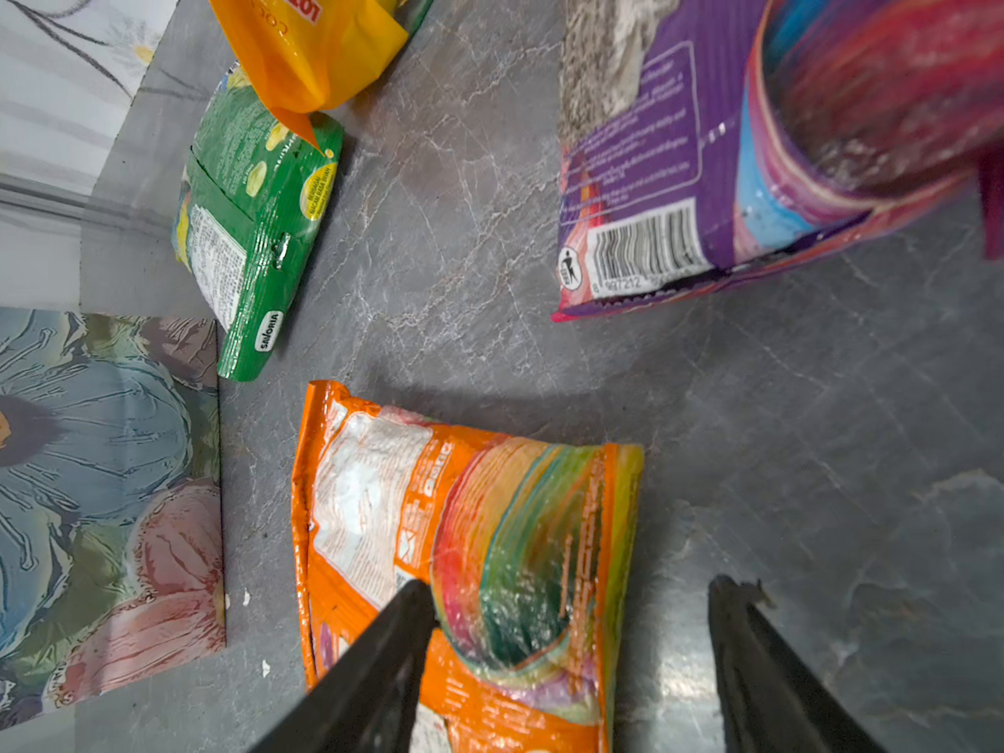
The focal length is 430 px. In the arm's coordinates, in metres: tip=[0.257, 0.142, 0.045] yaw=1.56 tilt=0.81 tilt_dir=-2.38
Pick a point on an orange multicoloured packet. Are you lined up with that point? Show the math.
Orange multicoloured packet: at (497, 516)
Going straight down, the gripper lands at: (591, 584)
Error right in the image: about -0.027 m
Error up in the image: about 0.013 m
Image right, in the arm's axes = (cos(yaw), sin(yaw)) = (cos(1.56), sin(1.56)) = (0.011, 1.000)
Image up, in the arm's axes = (-sin(yaw), cos(yaw)) = (-1.000, 0.011)
Move = error right * image right + error up * image up = -0.027 * (0.011, 1.000) + 0.013 * (-1.000, 0.011) = (-0.013, -0.027) m
New position = tip + move = (0.257, 0.142) + (-0.013, -0.027) = (0.244, 0.115) m
Length of the move = sqrt((-0.013)^2 + (-0.027)^2) = 0.030 m
Lined up (within 0.02 m)? 0.030 >= 0.02, so no
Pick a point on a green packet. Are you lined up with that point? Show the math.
Green packet: at (258, 179)
Going straight down, the gripper lands at: (591, 584)
Error right in the image: about -0.186 m
Error up in the image: about 0.146 m
Image right, in the arm's axes = (cos(yaw), sin(yaw)) = (cos(1.56), sin(1.56)) = (0.011, 1.000)
Image up, in the arm's axes = (-sin(yaw), cos(yaw)) = (-1.000, 0.011)
Move = error right * image right + error up * image up = -0.186 * (0.011, 1.000) + 0.146 * (-1.000, 0.011) = (-0.148, -0.184) m
New position = tip + move = (0.257, 0.142) + (-0.148, -0.184) = (0.109, -0.042) m
Length of the move = sqrt((-0.148)^2 + (-0.184)^2) = 0.236 m
Lined up (within 0.02 m)? 0.236 >= 0.02, so no
